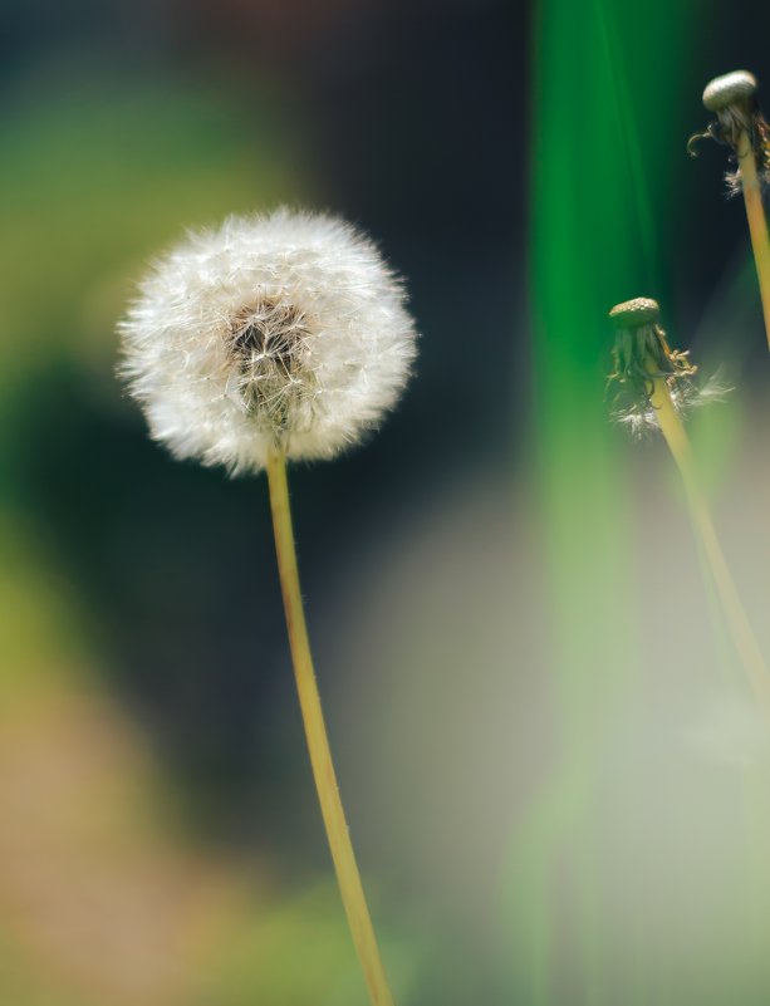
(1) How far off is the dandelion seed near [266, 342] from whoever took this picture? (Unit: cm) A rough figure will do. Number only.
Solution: 19
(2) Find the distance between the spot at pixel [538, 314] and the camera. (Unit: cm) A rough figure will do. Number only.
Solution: 24
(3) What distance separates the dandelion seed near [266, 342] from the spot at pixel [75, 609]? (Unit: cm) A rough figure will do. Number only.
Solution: 8
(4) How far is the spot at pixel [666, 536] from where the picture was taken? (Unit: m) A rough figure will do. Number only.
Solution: 0.22
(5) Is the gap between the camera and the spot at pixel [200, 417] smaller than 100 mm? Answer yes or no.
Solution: no
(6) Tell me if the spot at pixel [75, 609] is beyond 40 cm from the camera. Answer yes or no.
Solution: no
